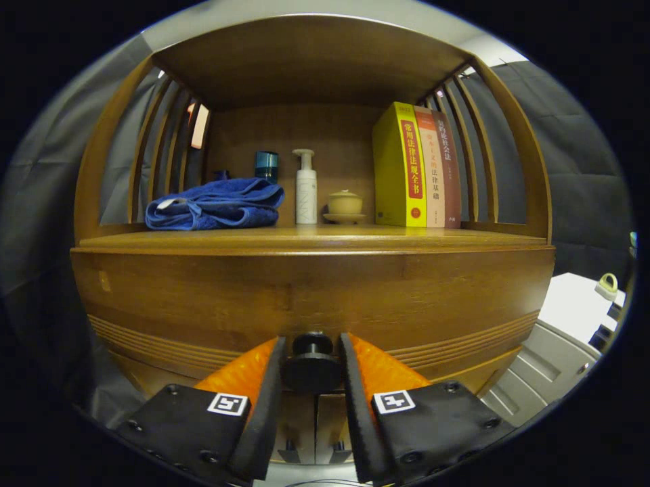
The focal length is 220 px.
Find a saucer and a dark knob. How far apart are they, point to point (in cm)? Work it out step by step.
Saucer: at (336, 217), depth: about 44.7 cm
Dark knob: at (312, 367), depth: about 11.5 cm
Gap across the image: about 16.7 cm
Depth gap = 44.7 - 11.5 = 33.2 cm
Straight-line distance = sqrt(gap across the image^2 + depth gap^2) = sqrt(16.7^2 + 33.2^2) = 37.2 cm
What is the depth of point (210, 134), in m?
0.462
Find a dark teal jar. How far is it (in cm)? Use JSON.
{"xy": [264, 157], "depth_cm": 43.2}
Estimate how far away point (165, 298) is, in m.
0.144
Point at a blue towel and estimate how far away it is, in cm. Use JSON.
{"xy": [231, 203], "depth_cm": 25.7}
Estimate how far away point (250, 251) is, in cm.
14.2
